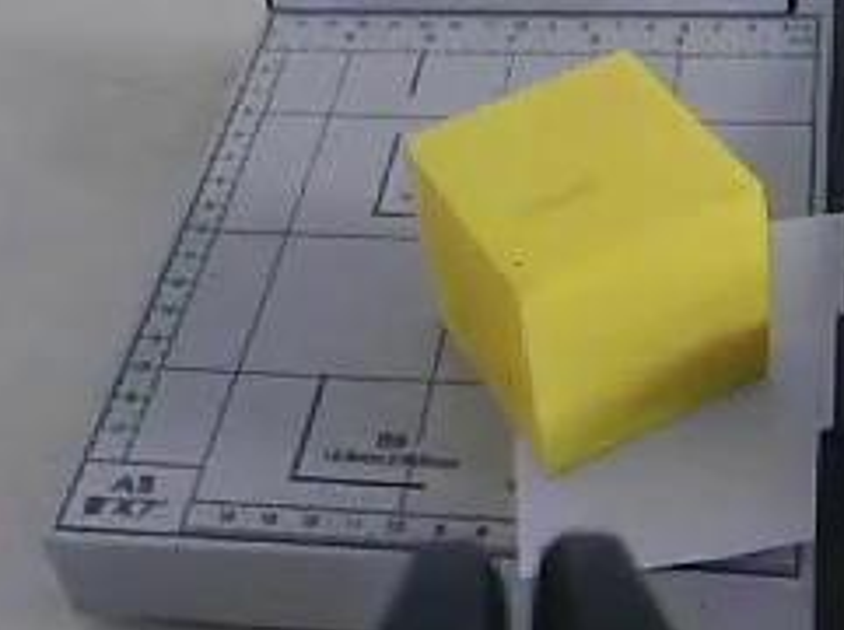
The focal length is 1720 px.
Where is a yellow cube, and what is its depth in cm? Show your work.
Position in the image: (590, 218)
Edges: (523, 88), (678, 413)
Size in the image = √((678 − 523)² + (413 − 88)²) = 360 px
True size ≈ 8.4 cm
Distance = focal length × true size ÷ size in the image = 1720 × 8.4 ÷ 360 = 40.1 cm
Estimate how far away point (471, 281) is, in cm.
38.8
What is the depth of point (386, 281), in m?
0.45
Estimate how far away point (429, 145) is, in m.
0.40
